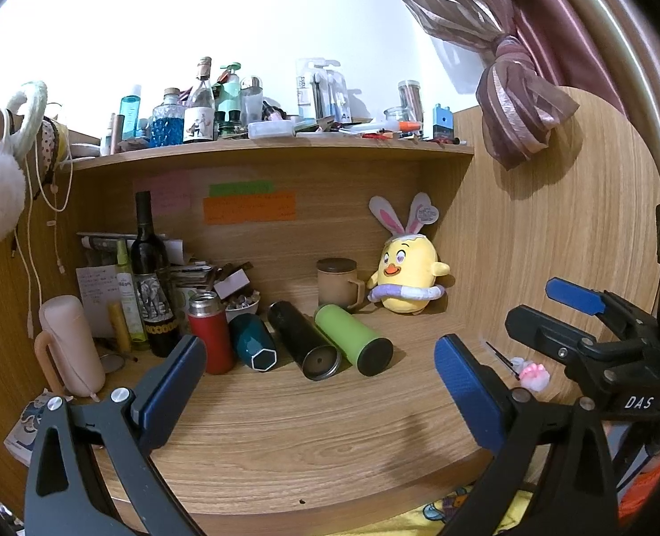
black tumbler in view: YES
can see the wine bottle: YES
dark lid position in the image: x=336, y=265
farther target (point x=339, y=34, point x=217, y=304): Point x=339, y=34
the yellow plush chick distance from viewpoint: 56 centimetres
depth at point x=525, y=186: 35 centimetres
